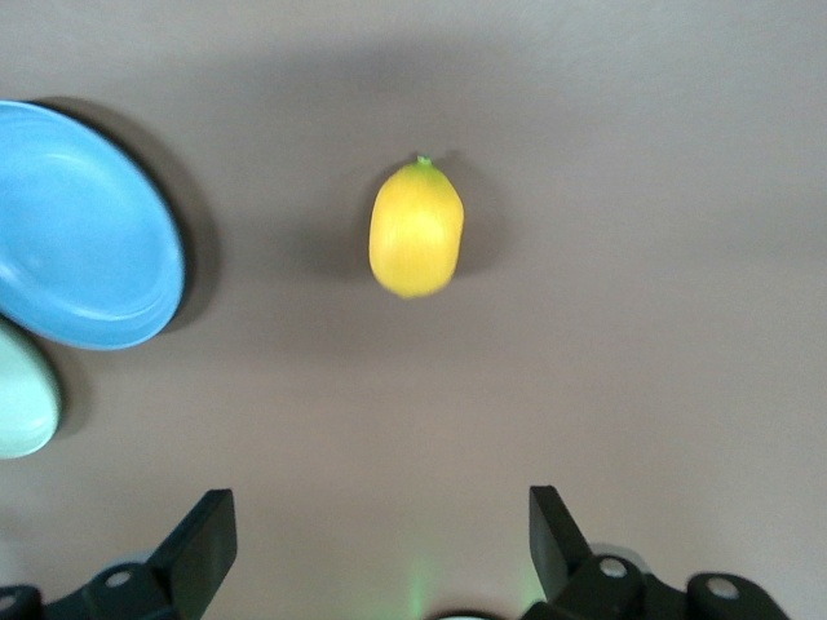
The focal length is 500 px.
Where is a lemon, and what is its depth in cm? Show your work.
Location: (418, 218)
Edge pixels: (406, 298), (426, 158)
Size in the image = sqrt((426 - 406)**2 + (298 - 158)**2) = 141 px
Real size ~ 9.3 cm
Depth = focal length * real size / size in the image = 500 * 9.3 / 141 = 33.0 cm
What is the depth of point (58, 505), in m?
0.61
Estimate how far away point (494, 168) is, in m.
0.34
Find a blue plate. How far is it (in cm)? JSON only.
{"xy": [91, 244], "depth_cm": 40.3}
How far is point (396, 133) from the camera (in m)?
0.34
